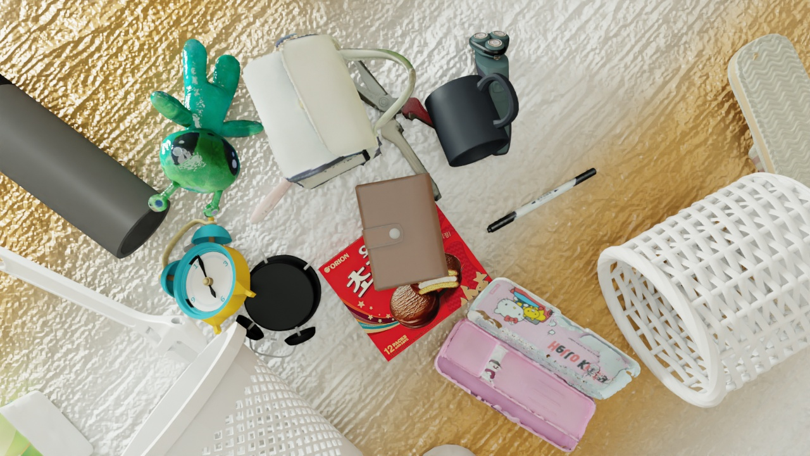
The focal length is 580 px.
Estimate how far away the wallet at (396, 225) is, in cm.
65.1
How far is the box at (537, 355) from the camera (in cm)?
68.2
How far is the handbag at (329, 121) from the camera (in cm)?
63.2
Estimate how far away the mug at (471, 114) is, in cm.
63.5
